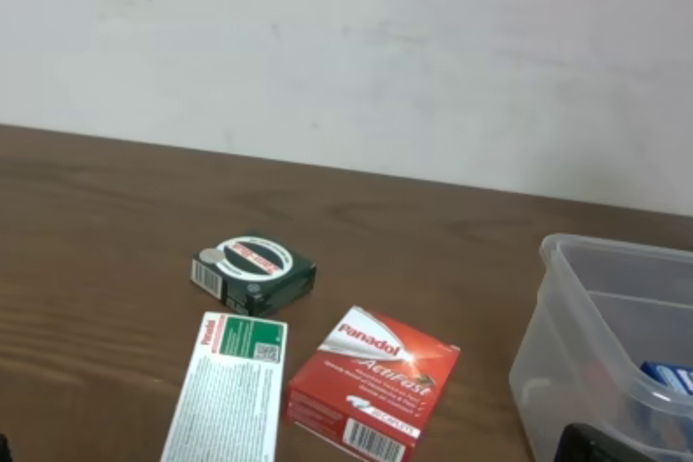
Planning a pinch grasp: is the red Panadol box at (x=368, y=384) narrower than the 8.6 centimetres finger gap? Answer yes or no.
yes
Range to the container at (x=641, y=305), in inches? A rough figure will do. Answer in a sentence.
The estimated depth of the container at (x=641, y=305) from the camera is 13 inches.
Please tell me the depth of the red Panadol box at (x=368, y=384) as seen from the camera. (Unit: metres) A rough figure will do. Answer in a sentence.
Relative to the camera, the red Panadol box at (x=368, y=384) sits at a depth of 0.30 metres.
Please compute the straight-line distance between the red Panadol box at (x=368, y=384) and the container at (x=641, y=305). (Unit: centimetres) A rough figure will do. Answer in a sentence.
Measured in 3D, the distance from the red Panadol box at (x=368, y=384) to the container at (x=641, y=305) is 18 centimetres.
